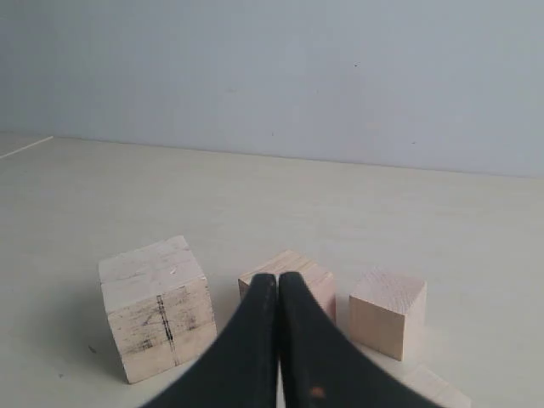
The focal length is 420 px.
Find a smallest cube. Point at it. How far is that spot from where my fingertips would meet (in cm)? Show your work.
Where the fingertips would meet: at (276, 304), depth: about 12.0 cm
Smallest cube: at (388, 302), depth: about 33.6 cm
Forward = object depth - fingertip depth = 33.6 - 12.0 = 21.6 cm
Right of the fingertips: about 9.2 cm
Down from the fingertips: about 5.8 cm
Straight-line distance = sqrt(forward^2 + right^2 + down^2) = sqrt(21.6^2 + 9.2^2 + 5.8^2) = 24.2 cm
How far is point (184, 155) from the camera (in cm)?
80.8
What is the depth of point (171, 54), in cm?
73.9
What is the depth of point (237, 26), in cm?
66.7
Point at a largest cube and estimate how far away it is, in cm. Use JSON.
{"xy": [157, 302], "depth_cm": 32.8}
